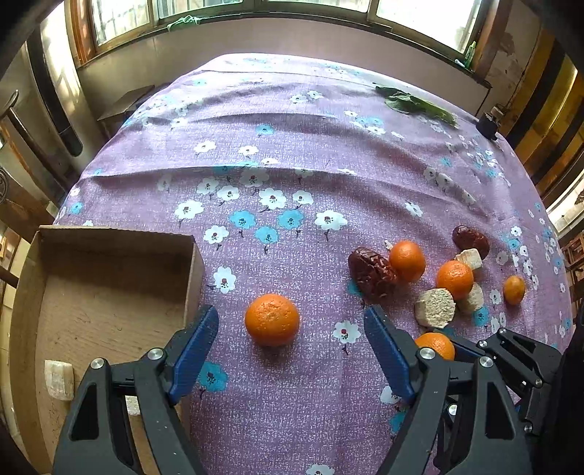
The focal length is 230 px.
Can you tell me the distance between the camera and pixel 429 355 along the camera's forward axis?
0.227 ft

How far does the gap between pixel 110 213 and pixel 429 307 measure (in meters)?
0.32

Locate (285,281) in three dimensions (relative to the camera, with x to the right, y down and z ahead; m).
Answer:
(-0.004, 0.027, 0.169)

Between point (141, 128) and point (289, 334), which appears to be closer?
point (289, 334)

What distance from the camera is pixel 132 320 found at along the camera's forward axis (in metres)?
0.13

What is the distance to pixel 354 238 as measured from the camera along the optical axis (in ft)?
0.62

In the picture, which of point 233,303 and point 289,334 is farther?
point 233,303

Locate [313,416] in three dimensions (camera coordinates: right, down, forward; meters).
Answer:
(0.015, 0.118, 0.122)

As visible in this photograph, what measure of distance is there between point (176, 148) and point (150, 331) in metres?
0.21

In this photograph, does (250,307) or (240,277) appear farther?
(240,277)

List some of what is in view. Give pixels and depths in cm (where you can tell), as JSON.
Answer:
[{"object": "pale chunk", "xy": [58, 380]}, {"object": "mandarin", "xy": [272, 320], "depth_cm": 13.0}, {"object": "cardboard box", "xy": [109, 240], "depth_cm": 14.0}]

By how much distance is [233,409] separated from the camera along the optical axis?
0.395ft

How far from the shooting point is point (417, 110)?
341 mm

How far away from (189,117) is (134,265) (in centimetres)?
23.5

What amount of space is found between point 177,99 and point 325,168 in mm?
287

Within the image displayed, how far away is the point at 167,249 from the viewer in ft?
0.49

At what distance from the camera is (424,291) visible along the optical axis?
17.1cm

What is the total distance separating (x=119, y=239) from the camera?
0.14m
